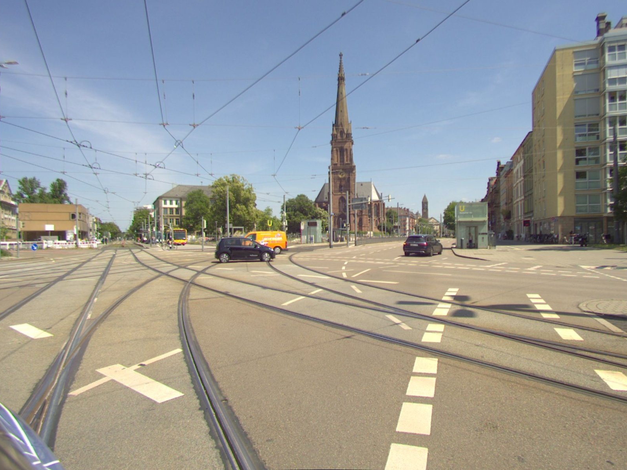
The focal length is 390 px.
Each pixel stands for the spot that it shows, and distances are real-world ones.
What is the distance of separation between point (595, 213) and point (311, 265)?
40820mm

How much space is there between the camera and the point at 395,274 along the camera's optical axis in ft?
44.5

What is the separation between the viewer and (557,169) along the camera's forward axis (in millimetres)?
44689

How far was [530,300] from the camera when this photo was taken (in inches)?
307

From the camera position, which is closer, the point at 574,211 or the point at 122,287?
the point at 122,287

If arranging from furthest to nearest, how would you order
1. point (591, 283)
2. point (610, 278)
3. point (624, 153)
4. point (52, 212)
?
1. point (52, 212)
2. point (624, 153)
3. point (610, 278)
4. point (591, 283)

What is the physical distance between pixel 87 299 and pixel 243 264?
1083cm

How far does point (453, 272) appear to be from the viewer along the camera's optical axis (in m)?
13.8

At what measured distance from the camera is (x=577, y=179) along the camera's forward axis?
44.1 m

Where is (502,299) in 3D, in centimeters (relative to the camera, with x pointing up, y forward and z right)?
(-132, 800, 396)

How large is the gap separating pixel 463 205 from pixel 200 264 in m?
25.7

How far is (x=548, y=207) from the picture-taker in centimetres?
4890

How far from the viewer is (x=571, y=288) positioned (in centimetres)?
905

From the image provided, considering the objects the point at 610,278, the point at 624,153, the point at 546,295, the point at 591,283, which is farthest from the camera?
the point at 624,153

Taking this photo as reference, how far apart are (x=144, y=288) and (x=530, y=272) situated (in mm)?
12788

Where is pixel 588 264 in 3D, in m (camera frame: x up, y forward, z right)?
(-1.36, 17.71, 12.81)

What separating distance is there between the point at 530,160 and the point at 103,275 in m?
65.6

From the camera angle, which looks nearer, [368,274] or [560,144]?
[368,274]

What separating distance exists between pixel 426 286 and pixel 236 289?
5143 millimetres

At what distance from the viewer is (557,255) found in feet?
74.1

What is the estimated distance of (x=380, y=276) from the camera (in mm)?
13240

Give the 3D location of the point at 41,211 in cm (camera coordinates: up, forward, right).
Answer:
(406, 7092, -4777)

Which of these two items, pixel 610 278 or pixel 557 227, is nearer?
pixel 610 278
